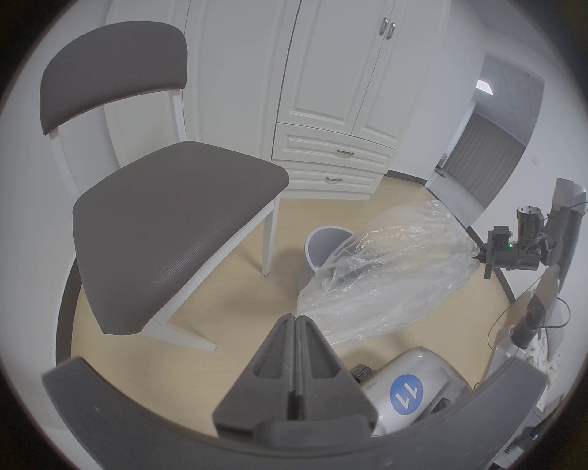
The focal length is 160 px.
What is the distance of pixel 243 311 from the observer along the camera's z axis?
511 mm

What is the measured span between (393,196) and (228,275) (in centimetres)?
152.9

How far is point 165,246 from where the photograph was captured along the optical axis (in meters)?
0.15

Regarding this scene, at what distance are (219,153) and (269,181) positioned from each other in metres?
0.17

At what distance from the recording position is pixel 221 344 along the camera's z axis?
424 millimetres

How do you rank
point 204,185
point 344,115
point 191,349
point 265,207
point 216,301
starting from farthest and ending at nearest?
1. point 344,115
2. point 216,301
3. point 191,349
4. point 265,207
5. point 204,185

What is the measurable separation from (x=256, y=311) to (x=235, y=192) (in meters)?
0.44

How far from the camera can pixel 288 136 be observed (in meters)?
0.67

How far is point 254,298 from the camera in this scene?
1.801ft

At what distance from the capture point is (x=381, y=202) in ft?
3.95

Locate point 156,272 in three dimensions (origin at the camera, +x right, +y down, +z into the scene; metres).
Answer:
(-0.137, 0.037, 0.127)

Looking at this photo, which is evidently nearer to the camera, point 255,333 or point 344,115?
point 255,333

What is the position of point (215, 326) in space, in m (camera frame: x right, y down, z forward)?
(-0.261, 0.303, 0.455)

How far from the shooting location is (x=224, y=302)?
1.697 feet

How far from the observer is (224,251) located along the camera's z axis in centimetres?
24.7

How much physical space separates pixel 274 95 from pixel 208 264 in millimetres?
684

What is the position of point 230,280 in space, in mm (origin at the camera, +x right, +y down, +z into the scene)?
(-239, 171, 574)

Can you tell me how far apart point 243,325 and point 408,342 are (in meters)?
0.69

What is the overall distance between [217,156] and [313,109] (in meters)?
0.55

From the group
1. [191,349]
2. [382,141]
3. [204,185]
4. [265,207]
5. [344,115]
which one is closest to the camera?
[204,185]

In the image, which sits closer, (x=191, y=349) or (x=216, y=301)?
(x=191, y=349)

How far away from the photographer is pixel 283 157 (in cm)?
74.6
